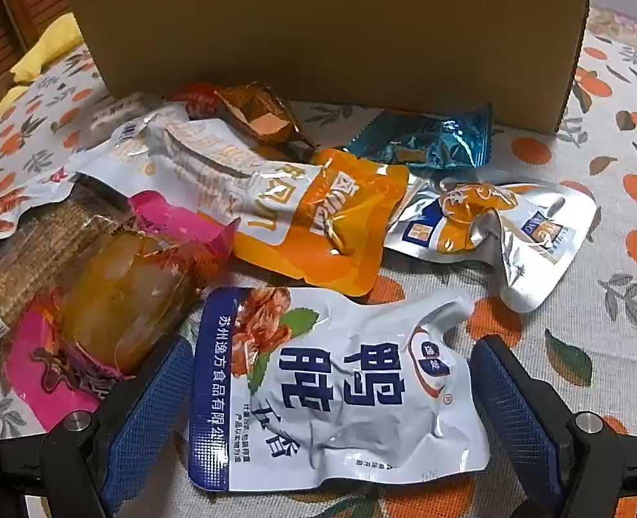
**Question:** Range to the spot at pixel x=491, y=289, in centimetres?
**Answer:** 13.2

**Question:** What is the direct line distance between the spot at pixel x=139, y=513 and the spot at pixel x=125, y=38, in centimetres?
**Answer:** 25.7

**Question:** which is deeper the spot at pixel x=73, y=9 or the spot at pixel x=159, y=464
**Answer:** spot at pixel x=73, y=9

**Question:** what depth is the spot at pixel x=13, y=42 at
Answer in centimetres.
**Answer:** 58.9

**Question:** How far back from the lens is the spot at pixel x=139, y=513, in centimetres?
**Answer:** 10.2

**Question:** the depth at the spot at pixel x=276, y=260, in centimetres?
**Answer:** 14.4

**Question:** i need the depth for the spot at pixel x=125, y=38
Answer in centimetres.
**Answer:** 20.8

